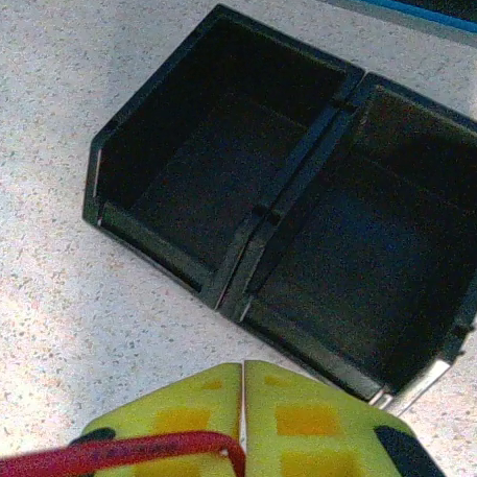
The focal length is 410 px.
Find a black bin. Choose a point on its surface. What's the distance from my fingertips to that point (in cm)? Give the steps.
Where the fingertips would meet: at (243, 382), depth ≈ 9.3 cm
Black bin: at (332, 208), depth ≈ 31.4 cm
Forward = object depth - fingertip depth = 31.4 - 9.3 = 22.1 cm
Right of the fingertips ≈ 7.1 cm
Down from the fingertips ≈ -5.2 cm
Total distance = sqrt(forward^2 + right^2 + down^2) = sqrt(22.1^2 + 7.1^2 + (-5.2)^2) = 23.8 cm
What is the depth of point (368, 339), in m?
0.278
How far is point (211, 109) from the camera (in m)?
0.352
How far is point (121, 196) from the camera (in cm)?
30.5
